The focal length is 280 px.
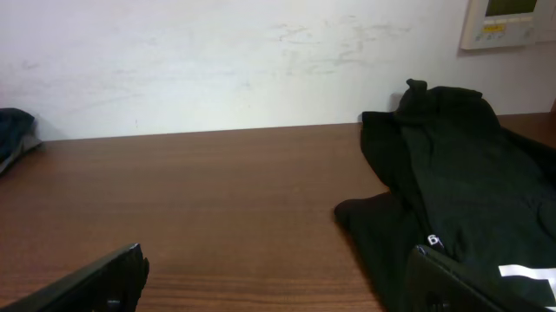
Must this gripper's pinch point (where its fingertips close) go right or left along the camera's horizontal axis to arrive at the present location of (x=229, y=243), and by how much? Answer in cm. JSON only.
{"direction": "left", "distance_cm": 5.4}

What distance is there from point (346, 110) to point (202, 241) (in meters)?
0.412

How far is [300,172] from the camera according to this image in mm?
458

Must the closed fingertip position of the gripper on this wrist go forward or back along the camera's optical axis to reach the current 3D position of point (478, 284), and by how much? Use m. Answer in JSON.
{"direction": "back", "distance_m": 0.030}

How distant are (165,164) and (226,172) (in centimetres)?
12.6

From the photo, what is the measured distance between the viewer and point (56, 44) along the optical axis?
56.0cm

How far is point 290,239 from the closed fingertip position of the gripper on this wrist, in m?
0.245

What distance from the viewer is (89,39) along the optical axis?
1.817 ft

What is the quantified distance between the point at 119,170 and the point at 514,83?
2.603ft

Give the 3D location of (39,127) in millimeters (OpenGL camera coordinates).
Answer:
(-552, 64, -653)

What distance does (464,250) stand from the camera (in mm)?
278

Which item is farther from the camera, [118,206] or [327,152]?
[327,152]

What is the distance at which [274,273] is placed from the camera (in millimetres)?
291

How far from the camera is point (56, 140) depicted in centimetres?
66.7

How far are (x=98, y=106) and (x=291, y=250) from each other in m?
0.556

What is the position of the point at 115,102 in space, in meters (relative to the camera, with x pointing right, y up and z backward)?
(-0.351, 0.116, -0.616)

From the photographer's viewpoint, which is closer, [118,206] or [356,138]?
[118,206]

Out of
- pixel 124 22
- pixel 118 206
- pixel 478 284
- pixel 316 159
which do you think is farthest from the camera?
pixel 124 22

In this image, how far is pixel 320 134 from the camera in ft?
1.880

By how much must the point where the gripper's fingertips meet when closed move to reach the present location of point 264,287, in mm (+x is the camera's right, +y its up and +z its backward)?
(-11, -96, -183)

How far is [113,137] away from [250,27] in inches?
15.92

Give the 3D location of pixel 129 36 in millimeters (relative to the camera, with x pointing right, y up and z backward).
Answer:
(-286, 233, -549)

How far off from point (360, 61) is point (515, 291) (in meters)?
0.441

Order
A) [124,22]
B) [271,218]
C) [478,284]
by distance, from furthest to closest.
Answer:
[124,22] → [271,218] → [478,284]

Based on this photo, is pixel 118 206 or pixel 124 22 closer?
pixel 118 206

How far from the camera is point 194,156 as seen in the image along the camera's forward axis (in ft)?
1.756

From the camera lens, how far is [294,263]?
300 millimetres
